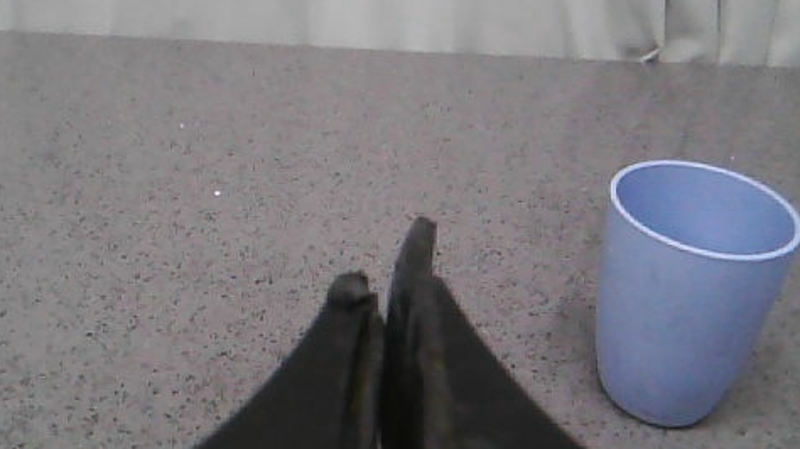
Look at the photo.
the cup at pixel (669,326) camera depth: 34.5 centimetres
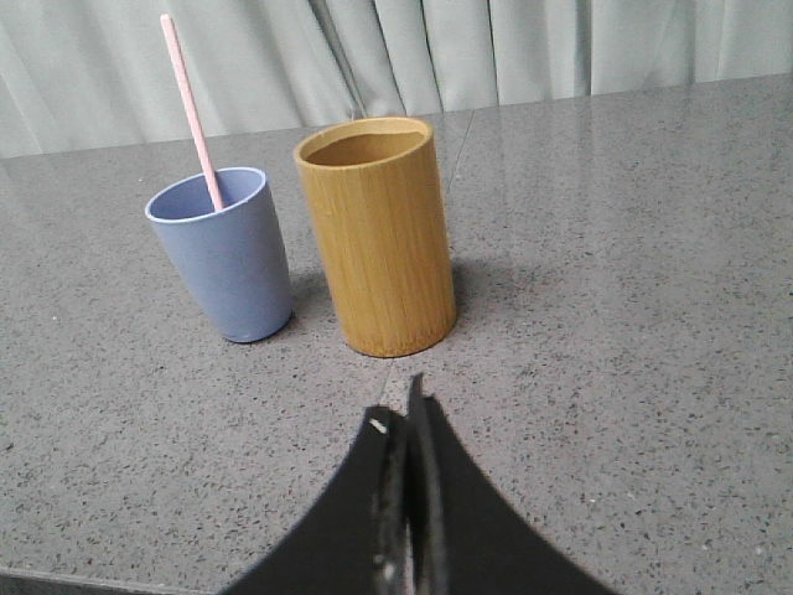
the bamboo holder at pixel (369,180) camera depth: 32.1 centimetres
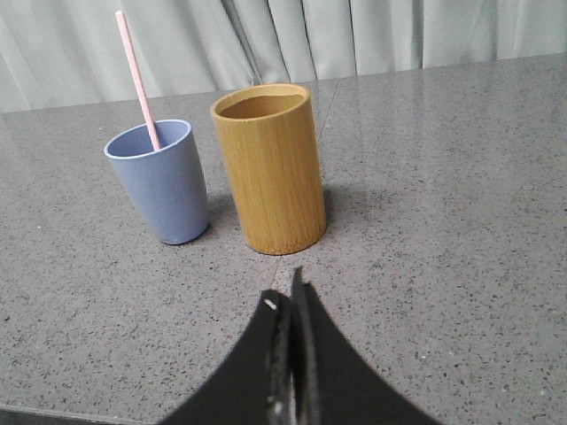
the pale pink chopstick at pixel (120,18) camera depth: 36.1 centimetres
